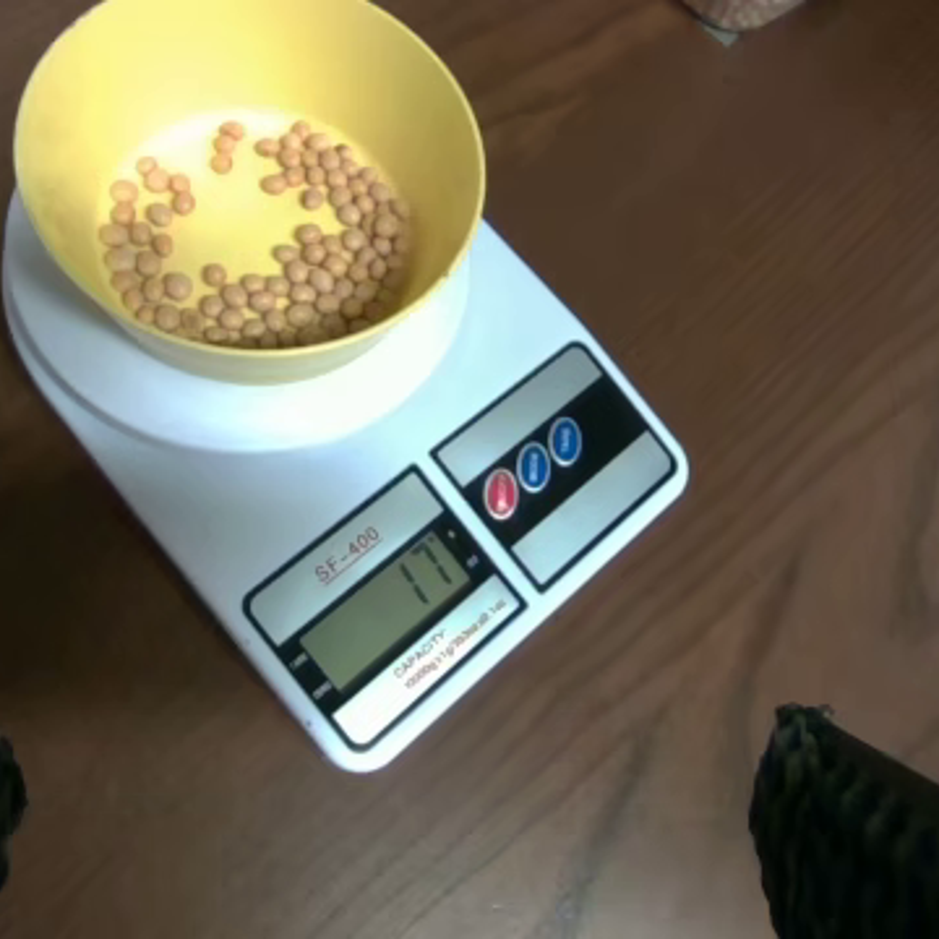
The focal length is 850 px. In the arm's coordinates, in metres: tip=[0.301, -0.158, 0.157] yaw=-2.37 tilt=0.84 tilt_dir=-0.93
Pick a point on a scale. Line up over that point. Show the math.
Scale: at (416, 546)
Where the gripper would land: (312, 790)
Error right in the image ≈ 0.027 m
Error up in the image ≈ 0.069 m
Image right, in the arm's axes = (cos(yaw), sin(yaw)) = (cos(-2.37), sin(-2.37)) = (-0.717, -0.697)
Image up, in the arm's axes = (-sin(yaw), cos(yaw)) = (0.697, -0.717)
Move = error right × image right + error up × image up = 0.027 × (-0.717, -0.697) + 0.069 × (0.697, -0.717) = (0.029, -0.068) m
Target = tip + move = (0.301, -0.158) + (0.029, -0.068) = (0.330, -0.226) m
Length of the move = √(0.029² + (-0.068)²) = 0.074 m
Lined up already (within 0.02 m)? 0.074 ≥ 0.02, so no
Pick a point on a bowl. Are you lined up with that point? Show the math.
Bowl: at (249, 157)
Where the gripper would land: (312, 790)
Error right in the image ≈ -0.030 m
Error up in the image ≈ 0.184 m
Image right, in the arm's axes = (cos(yaw), sin(yaw)) = (cos(-2.37), sin(-2.37)) = (-0.717, -0.697)
Image up, in the arm's axes = (-sin(yaw), cos(yaw)) = (0.697, -0.717)
Move = error right × image right + error up × image up = -0.030 × (-0.717, -0.697) + 0.184 × (0.697, -0.717) = (0.150, -0.111) m
Target = tip + move = (0.301, -0.158) + (0.150, -0.111) = (0.451, -0.269) m
Length of the move = √(0.150² + (-0.111)²) = 0.187 m
Lined up (within 0.02 m)? 0.187 ≥ 0.02, so no
